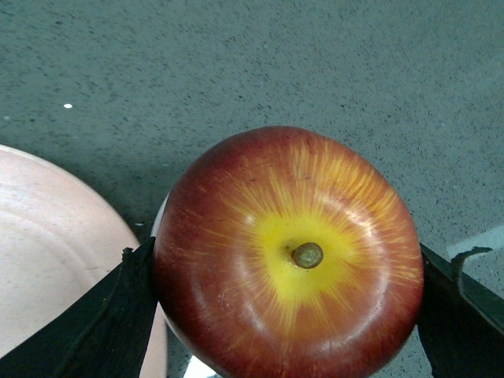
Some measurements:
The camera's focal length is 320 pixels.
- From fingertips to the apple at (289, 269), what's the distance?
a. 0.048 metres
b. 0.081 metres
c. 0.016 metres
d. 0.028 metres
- d
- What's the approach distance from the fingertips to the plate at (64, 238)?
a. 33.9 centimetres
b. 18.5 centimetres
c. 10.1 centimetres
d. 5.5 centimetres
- d
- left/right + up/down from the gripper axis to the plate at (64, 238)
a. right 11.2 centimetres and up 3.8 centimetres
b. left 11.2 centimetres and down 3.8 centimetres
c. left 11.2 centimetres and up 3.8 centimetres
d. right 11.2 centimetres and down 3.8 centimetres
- b
